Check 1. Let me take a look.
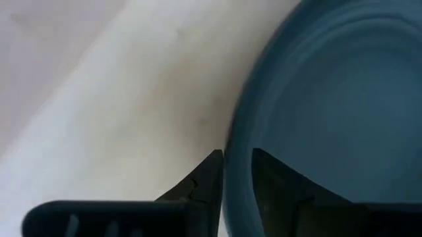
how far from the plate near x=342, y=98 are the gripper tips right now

9.7 centimeters

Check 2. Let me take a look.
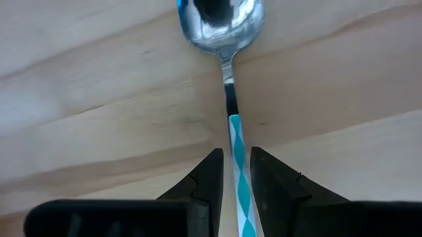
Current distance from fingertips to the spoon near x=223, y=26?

6.3 centimeters

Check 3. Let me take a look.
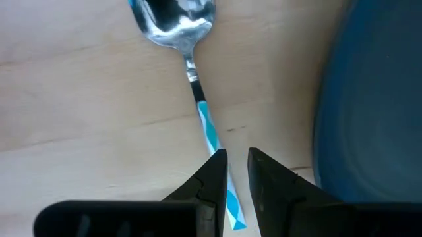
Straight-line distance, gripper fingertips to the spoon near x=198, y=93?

4.0 centimeters

